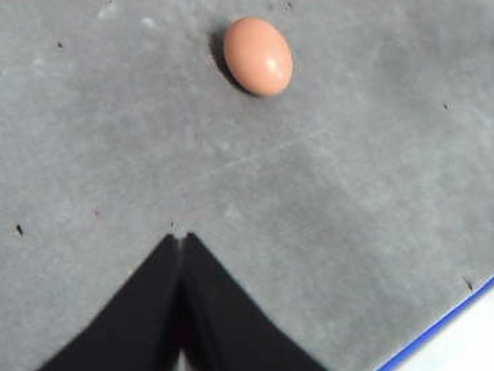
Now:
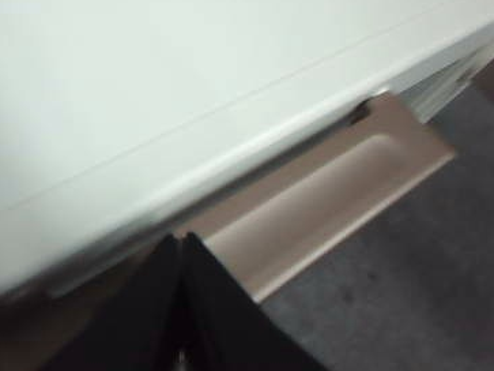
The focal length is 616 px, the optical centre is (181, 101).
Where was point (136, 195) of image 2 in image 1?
out of view
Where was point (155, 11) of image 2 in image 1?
out of view
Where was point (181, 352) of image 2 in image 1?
on the gripper
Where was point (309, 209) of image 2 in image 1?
out of view
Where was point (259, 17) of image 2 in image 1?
out of view
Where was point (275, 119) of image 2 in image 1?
out of view
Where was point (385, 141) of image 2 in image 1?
out of view
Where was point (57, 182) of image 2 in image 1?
out of view
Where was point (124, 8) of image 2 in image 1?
out of view
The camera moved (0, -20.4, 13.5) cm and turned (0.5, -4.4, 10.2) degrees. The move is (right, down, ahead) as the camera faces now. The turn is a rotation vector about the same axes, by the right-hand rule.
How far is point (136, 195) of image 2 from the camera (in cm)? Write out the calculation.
In image 1: out of view, so can't triangulate
Depth by eye ≈ 12.8 cm
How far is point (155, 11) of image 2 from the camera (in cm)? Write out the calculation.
In image 1: out of view, so can't triangulate
Depth by eye ≈ 15.7 cm
